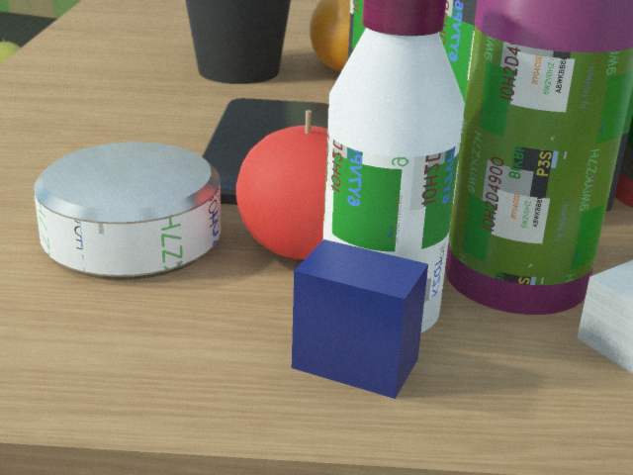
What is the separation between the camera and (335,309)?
1.031ft

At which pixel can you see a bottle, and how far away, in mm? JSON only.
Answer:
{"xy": [396, 141], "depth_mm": 314}

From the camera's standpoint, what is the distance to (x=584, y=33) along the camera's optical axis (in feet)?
1.040

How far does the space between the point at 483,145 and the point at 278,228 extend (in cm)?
9.5

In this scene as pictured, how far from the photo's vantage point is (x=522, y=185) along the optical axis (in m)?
0.348

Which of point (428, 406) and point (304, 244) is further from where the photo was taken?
point (304, 244)

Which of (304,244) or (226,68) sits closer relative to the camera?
(304,244)

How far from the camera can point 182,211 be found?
381 mm

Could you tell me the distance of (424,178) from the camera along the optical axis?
323 millimetres

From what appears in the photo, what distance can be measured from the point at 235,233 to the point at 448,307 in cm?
11.6

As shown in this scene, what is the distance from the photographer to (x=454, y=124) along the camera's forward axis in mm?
321

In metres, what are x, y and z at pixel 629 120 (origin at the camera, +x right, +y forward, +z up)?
(0.159, 0.443, 0.060)

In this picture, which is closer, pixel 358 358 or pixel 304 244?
pixel 358 358

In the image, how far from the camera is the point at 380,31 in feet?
1.013

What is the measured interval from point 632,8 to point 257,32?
341 mm

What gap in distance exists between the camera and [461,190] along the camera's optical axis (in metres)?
0.374

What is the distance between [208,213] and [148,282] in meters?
0.041

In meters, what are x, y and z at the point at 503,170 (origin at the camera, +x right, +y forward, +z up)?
(0.075, 0.350, 0.027)
